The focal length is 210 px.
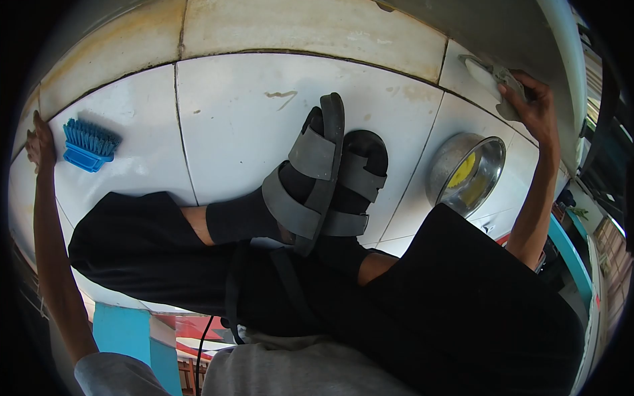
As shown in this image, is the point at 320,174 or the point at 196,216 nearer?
the point at 320,174

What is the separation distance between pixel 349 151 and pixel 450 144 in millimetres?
198

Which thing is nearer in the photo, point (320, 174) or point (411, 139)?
point (320, 174)

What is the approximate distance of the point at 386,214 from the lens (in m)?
0.46

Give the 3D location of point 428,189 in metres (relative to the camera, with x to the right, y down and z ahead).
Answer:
(0.221, -0.019, 0.369)

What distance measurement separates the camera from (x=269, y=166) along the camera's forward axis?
29.1cm

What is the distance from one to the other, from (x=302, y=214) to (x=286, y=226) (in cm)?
3.6

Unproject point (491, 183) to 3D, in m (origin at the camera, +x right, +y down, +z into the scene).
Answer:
(0.423, -0.039, 0.369)

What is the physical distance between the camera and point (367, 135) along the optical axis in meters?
0.28

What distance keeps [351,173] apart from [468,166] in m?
0.28

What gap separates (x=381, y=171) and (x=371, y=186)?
4.3cm

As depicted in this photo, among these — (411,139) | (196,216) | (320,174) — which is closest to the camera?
(320,174)

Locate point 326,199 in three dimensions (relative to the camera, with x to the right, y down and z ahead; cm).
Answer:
(1.1, 0.2, 23.7)

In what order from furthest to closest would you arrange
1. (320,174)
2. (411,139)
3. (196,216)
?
1. (411,139)
2. (196,216)
3. (320,174)

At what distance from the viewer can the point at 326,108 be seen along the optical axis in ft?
0.58

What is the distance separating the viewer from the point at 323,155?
0.653 feet

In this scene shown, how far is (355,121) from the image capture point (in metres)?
0.28

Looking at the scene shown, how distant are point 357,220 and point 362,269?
8.4 centimetres

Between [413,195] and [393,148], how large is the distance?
140 mm

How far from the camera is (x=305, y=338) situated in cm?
25.4

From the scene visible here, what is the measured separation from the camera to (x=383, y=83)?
24.8 cm

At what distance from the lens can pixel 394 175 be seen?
369mm
